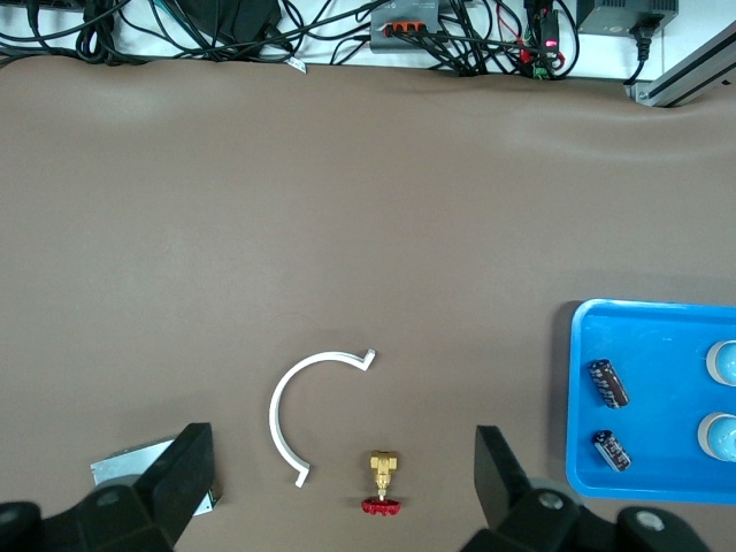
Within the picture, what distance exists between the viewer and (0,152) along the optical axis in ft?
1.981

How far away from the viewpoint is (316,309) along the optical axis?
2.005ft

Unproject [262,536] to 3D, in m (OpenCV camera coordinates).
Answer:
(-0.145, 0.340, 0.588)

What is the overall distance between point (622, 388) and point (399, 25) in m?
0.578

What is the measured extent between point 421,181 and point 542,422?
0.376 m

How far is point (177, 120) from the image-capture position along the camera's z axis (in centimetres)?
62.0

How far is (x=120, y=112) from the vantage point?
2.023ft

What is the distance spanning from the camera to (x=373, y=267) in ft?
2.029

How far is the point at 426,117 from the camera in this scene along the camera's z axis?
63.6 centimetres

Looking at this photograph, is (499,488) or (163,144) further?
(163,144)

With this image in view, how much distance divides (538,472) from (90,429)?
0.608 m

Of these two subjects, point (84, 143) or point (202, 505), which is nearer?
point (202, 505)

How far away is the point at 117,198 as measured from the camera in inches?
23.96

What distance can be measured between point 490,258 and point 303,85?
0.361m

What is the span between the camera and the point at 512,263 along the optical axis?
627mm

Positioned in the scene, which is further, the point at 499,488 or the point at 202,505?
the point at 202,505

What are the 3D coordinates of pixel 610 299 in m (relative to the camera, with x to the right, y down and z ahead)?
(0.323, 0.025, 0.601)
